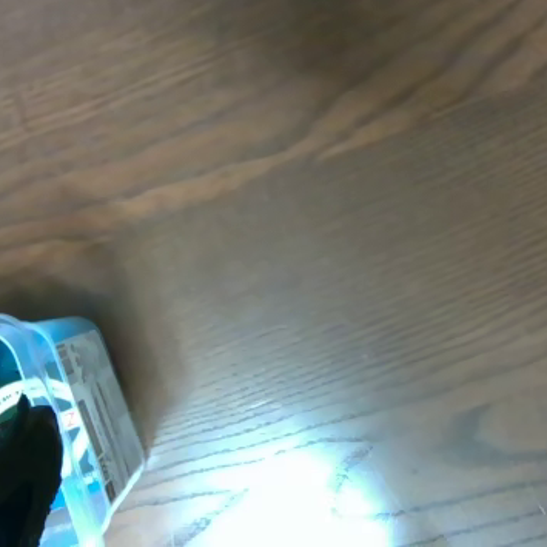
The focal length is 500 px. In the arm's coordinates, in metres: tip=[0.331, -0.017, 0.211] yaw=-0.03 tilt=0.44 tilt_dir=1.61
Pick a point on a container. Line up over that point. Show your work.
Container: at (45, 353)
Going straight down, the gripper lands at: (320, 328)
Error right in the image ≈ -0.138 m
Error up in the image ≈ -0.007 m
Image right, in the arm's axes = (cos(yaw), sin(yaw)) = (cos(-0.03), sin(-0.03)) = (1.000, -0.030)
Image up, in the arm's axes = (-sin(yaw), cos(yaw)) = (0.030, 1.000)
Move = error right * image right + error up * image up = -0.138 * (1.000, -0.030) + (-0.007) * (0.030, 1.000) = (-0.138, -0.003) m
Target = tip + move = (0.331, -0.017) + (-0.138, -0.003) = (0.193, -0.020) m
Length of the move = sqrt((-0.138)^2 + (-0.003)^2) = 0.138 m
Lined up before the move (within 0.02 m)? 0.138 >= 0.02, so no
